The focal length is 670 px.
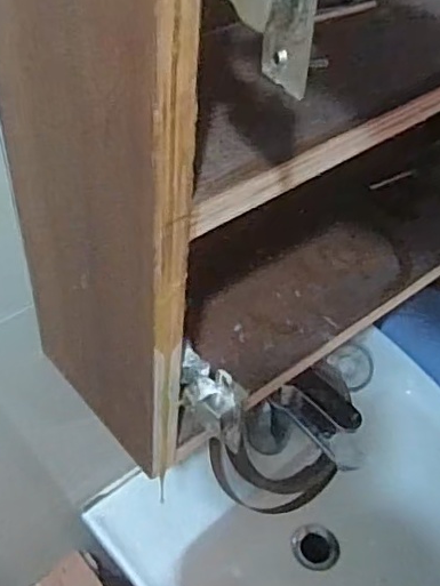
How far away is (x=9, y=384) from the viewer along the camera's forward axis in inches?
31.18

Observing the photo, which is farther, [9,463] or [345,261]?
[9,463]

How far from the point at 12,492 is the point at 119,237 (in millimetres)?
580

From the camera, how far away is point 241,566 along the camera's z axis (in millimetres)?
823

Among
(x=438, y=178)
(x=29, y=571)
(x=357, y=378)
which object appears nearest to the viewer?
(x=438, y=178)

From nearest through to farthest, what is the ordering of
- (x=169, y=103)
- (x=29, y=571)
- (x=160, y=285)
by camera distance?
(x=169, y=103) < (x=160, y=285) < (x=29, y=571)

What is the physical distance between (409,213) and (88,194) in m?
0.406

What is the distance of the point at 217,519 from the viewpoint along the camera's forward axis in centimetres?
74.9

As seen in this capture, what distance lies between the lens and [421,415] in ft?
2.913

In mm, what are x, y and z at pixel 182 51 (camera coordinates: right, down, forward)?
(-13, -85, 240)

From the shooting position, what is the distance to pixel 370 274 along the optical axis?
0.581 m

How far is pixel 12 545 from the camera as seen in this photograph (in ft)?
2.599

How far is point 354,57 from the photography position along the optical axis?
40.8 cm

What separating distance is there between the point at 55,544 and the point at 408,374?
0.512 m

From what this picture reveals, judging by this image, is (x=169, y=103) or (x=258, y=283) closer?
(x=169, y=103)

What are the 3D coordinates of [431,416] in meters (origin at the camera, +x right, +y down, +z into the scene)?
(0.280, 0.164, 0.881)

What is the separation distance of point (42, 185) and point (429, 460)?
0.676 metres

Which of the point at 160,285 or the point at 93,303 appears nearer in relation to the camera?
the point at 160,285

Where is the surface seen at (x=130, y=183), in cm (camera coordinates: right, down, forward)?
(-3.9, -4.7, 29.0)

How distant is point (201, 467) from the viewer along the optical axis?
0.782 metres

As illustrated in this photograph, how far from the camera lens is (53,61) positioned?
0.959ft

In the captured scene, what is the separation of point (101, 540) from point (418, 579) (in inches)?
15.12

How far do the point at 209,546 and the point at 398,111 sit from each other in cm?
61.8
